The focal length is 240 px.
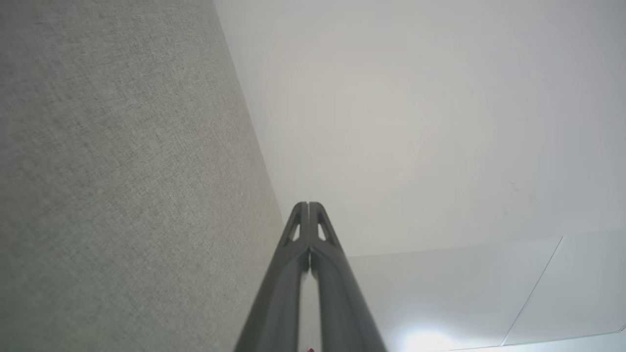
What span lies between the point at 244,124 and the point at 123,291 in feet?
0.88

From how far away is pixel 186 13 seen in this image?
25.3 cm

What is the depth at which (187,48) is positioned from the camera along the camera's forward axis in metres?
0.24

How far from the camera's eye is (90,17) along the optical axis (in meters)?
0.14

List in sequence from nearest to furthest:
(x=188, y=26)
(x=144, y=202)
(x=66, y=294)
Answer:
(x=66, y=294) → (x=144, y=202) → (x=188, y=26)

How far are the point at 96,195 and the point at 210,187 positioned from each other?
0.11 meters

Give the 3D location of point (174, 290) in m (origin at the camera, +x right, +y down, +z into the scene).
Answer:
(-0.110, 0.097, 0.186)

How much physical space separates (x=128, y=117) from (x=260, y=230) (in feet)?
0.80

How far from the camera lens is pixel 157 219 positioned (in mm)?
177

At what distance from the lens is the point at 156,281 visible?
171mm

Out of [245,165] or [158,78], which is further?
[245,165]

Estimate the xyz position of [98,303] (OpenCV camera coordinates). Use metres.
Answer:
(-0.125, 0.079, 0.132)

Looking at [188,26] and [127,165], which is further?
[188,26]

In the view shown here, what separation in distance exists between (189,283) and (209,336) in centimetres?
6.3

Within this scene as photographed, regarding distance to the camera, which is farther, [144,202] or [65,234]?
[144,202]

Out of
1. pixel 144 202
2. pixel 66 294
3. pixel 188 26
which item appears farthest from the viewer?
pixel 188 26

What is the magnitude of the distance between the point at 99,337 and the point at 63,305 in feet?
0.10

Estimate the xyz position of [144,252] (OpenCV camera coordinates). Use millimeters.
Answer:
(-118, 59, 163)

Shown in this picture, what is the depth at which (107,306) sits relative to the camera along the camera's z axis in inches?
5.39

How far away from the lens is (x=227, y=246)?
262mm

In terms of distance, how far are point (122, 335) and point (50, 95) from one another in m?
0.15

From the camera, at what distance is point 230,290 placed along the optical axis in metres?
0.26

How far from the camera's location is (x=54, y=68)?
0.398ft
